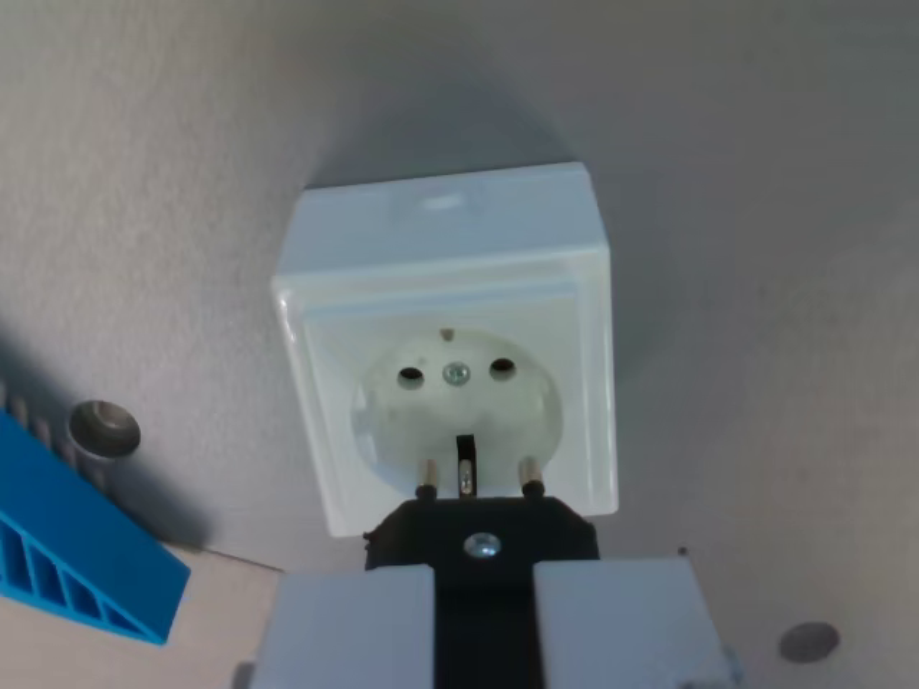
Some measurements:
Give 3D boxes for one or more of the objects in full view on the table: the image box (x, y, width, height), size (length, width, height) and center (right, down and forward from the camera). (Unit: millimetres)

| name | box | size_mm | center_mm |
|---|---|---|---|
| white power socket | [273, 164, 344, 371] | [59, 58, 49] | [0, -1, 185] |

